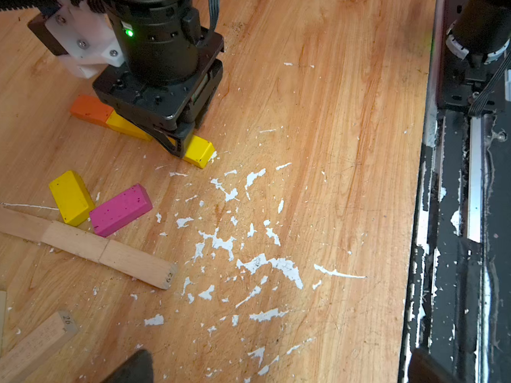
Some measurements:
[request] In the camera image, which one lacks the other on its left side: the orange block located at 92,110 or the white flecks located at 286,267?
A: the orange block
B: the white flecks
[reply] A
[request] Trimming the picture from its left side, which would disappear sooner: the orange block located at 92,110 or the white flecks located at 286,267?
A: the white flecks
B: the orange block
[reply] B
